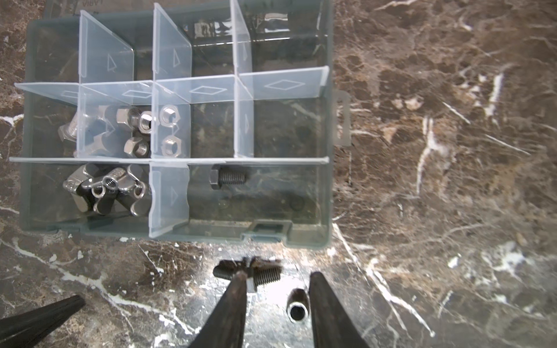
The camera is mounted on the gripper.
Query: From the camera's point of view, is point (57, 177) more than 100 mm away?
Result: Yep
Query: depth from camera for point (84, 93)
Result: 177 mm
Query: I'm trying to tell which is farther from the camera, point (191, 63) or point (315, 277).
Result: Point (191, 63)
Query: what's the real distance point (216, 250) to point (266, 110)
Result: 154 mm
